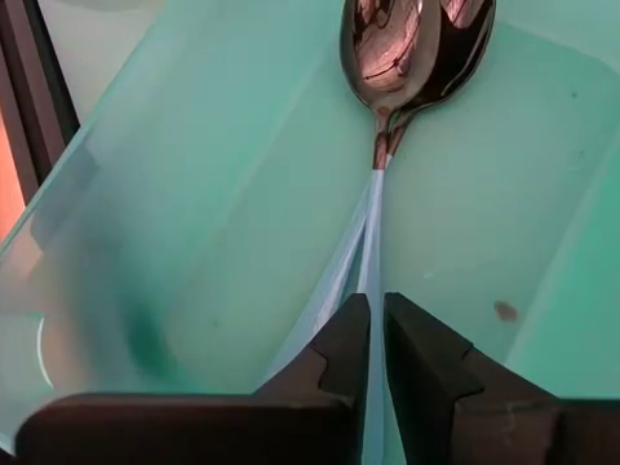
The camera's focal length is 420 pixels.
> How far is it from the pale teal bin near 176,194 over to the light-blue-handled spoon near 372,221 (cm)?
7.1 centimeters
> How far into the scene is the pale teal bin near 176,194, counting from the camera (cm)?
15.4 centimeters
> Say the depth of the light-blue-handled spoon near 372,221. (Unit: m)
0.141 meters
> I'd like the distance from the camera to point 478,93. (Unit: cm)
15.1 centimeters
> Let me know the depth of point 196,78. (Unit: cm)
16.2 centimeters
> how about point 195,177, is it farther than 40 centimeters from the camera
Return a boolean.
false
